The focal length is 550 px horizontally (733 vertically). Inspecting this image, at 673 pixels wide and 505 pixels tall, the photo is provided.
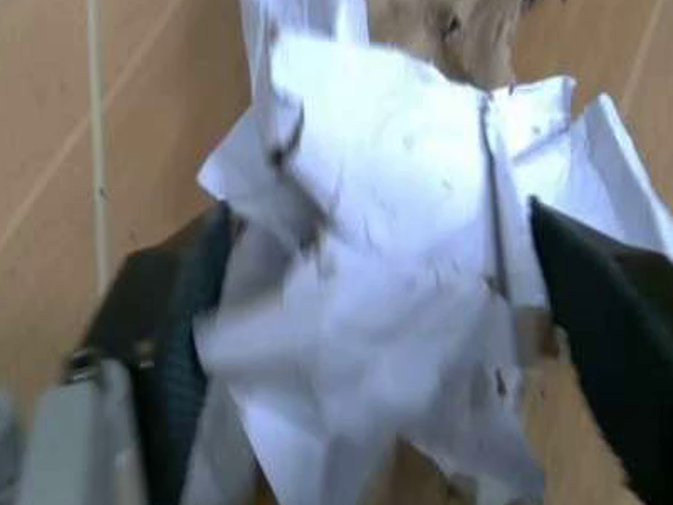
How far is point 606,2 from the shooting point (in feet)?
0.63

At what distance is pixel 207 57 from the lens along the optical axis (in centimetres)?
19.3

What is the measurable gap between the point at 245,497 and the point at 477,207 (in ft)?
0.27

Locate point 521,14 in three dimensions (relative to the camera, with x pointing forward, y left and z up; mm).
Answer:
(192, -65, 64)

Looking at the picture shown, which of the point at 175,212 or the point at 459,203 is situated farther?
the point at 175,212

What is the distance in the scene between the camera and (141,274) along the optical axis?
4.32 inches

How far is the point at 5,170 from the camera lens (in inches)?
7.15

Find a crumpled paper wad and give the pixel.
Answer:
(381, 281)

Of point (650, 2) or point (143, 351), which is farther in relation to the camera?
point (650, 2)

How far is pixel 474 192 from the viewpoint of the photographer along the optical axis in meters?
0.13

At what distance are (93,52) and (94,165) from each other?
38mm

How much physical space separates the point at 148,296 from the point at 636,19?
0.18m

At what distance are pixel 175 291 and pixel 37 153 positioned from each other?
110 mm

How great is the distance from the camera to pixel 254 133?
147mm

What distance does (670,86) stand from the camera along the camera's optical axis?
0.585 feet

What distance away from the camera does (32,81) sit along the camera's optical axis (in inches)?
7.63

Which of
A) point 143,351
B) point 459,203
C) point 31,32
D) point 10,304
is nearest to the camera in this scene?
point 143,351

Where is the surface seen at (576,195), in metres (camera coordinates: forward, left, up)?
(0.153, -0.067, 0.012)
